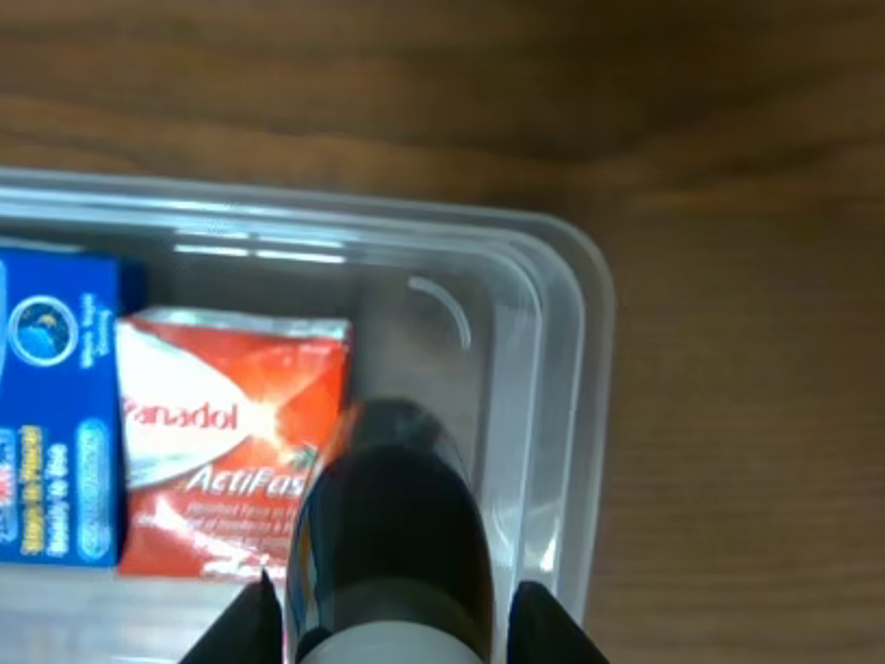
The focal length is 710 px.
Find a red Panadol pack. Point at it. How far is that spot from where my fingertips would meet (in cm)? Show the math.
Where the fingertips would meet: pixel (395, 639), depth ~ 9.5 cm
Red Panadol pack: pixel (233, 376), depth ~ 22.1 cm
Ahead = object depth - fingertip depth = 22.1 - 9.5 = 12.6 cm
Right of the fingertips ~ -5.1 cm
Down from the fingertips ~ -3.6 cm
Distance = sqrt(ahead**2 + right**2 + down**2) = sqrt(12.6**2 + (-5.1)**2 + (-3.6)**2) = 14.1 cm
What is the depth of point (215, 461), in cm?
22.5
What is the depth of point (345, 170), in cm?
24.2
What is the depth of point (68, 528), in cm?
23.1
